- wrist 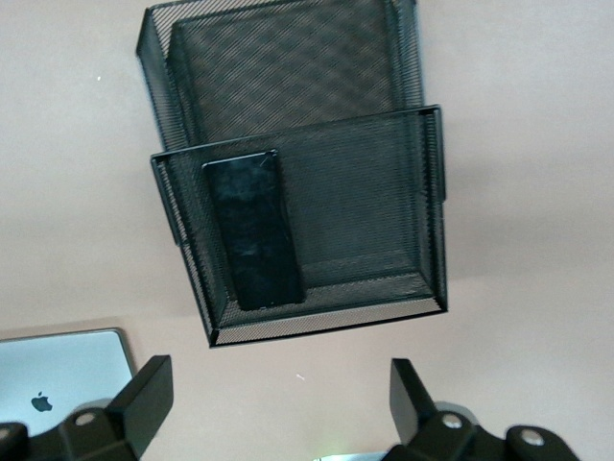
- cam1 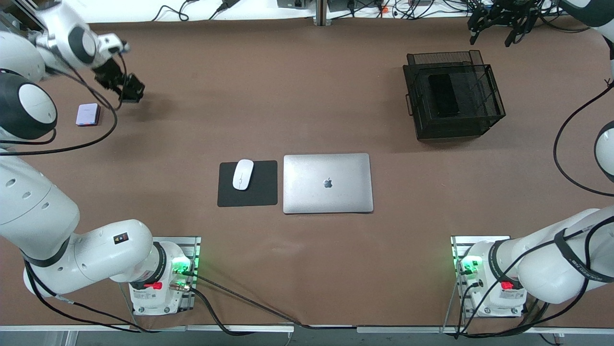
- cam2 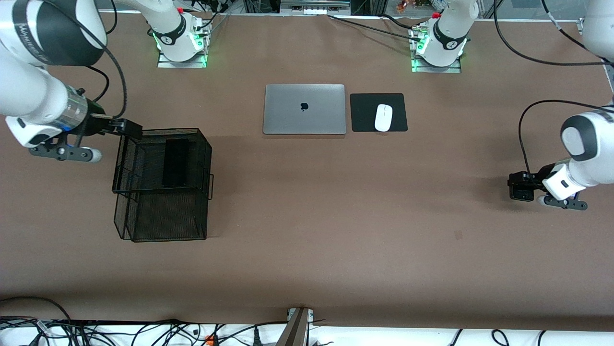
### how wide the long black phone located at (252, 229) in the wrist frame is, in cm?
6.5 centimeters

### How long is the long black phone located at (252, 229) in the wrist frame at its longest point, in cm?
15.1 centimeters

